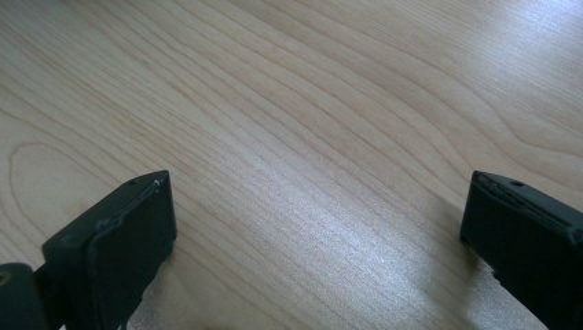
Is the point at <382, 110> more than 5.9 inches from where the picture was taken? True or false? false
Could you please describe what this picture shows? The picture shows two dark gripper fingers above a light wood-grain surface, with nothing held between them.
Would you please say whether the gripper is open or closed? The gripper is open.
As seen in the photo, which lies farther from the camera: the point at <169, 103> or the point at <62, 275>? point at <169, 103>
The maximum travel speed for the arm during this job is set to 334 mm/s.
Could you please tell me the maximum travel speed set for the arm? 334 mm/s
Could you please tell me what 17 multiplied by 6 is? It is 102
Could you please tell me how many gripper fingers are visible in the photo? Two gripper fingers
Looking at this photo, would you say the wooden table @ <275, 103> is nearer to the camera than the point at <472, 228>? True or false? false
